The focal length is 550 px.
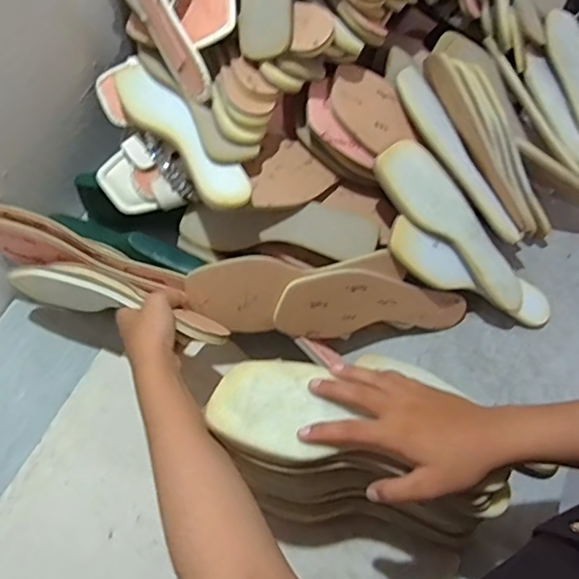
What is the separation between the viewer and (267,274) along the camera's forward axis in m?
0.565

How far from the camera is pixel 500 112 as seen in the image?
644mm

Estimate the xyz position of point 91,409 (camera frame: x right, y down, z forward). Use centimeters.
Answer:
(-22.5, 13.7, 62.5)

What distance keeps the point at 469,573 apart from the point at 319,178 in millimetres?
449

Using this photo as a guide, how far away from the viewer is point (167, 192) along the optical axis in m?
0.646

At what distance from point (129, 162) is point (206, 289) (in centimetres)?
19.5

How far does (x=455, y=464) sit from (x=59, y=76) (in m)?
0.597

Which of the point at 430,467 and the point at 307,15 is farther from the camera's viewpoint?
the point at 307,15

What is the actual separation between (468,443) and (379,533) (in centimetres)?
21.6

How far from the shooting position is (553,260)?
0.716 metres

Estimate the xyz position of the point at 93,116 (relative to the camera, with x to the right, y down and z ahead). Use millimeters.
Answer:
(-250, -221, 716)

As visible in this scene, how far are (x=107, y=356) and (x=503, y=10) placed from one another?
65.3 cm

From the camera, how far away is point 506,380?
63.4cm

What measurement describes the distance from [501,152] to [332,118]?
206 mm

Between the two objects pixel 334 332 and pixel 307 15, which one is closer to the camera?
pixel 307 15

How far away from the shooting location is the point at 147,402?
0.445 metres

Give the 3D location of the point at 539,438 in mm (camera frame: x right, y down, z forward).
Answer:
(181, 108, 386)

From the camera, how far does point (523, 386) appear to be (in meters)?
0.630

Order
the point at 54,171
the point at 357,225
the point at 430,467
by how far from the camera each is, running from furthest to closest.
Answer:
the point at 54,171 → the point at 357,225 → the point at 430,467

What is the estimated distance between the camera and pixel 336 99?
0.599 metres

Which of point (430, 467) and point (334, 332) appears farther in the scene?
point (334, 332)

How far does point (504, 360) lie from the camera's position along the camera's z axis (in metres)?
0.649

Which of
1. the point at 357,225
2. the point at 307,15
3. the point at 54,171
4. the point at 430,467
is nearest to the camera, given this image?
the point at 430,467
